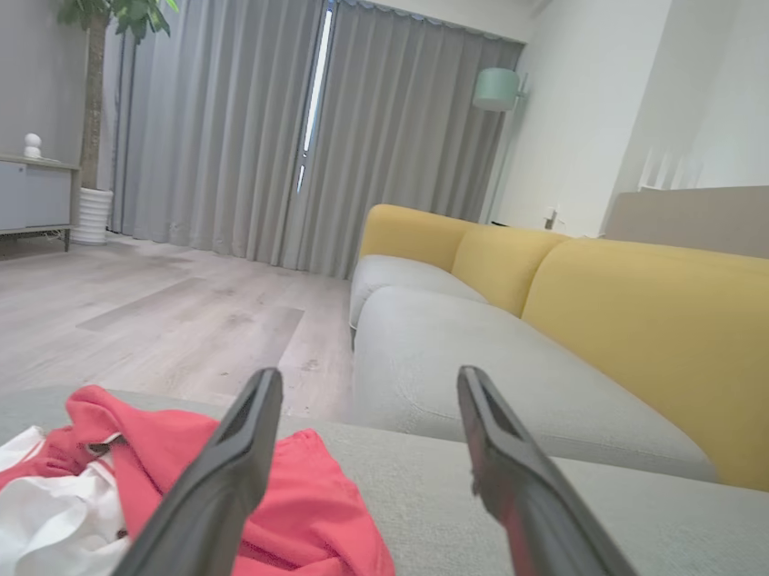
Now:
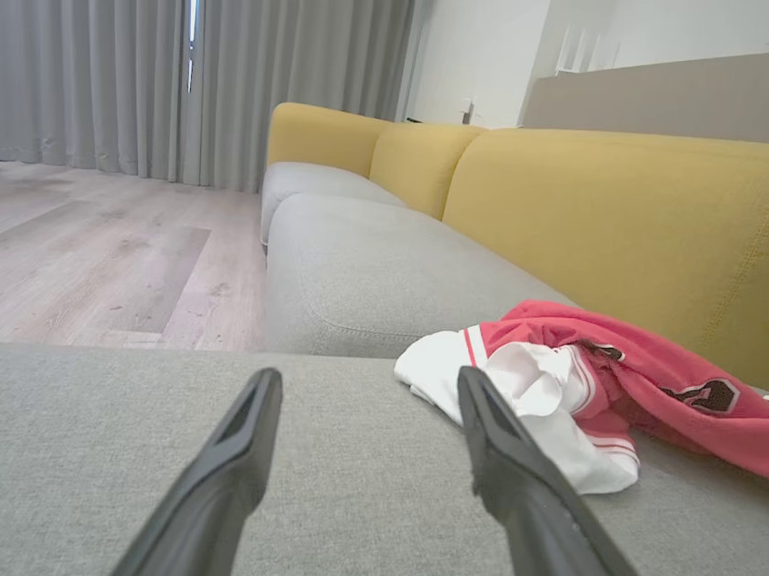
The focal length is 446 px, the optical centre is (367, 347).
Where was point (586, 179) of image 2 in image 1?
[666, 292]
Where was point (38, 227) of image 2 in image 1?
[163, 298]
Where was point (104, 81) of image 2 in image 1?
[229, 180]
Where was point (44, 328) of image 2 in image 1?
[164, 386]
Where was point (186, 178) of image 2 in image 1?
[286, 263]
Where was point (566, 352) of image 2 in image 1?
moved
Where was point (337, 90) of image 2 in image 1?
[427, 193]
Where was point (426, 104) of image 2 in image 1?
[510, 209]
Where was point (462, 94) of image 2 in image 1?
[545, 202]
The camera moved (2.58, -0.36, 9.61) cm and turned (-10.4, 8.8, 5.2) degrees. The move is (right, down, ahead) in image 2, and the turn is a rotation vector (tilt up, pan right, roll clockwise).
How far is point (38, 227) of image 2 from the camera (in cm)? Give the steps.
In image 1: (163, 298)
Lens distortion: too large to triangulate
Depth by eye ≈ 175.1 cm
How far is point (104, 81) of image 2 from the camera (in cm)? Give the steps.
In image 1: (229, 180)
Lens distortion: too large to triangulate
Depth by eye ≈ 288.8 cm
